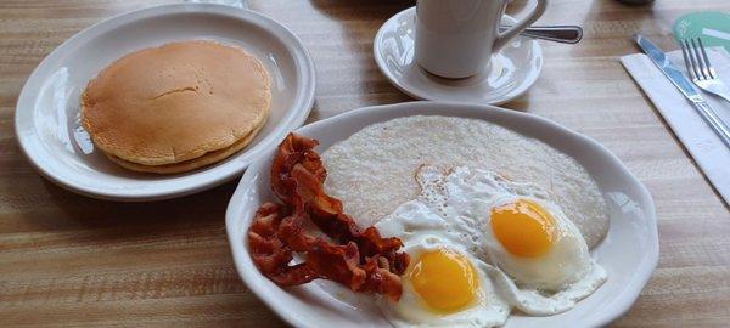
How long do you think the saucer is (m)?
around 0.141 metres
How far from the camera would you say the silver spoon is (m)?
around 0.681 metres
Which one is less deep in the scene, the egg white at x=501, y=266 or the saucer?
the egg white
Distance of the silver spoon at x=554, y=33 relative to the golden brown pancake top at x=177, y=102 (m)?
around 0.318 metres
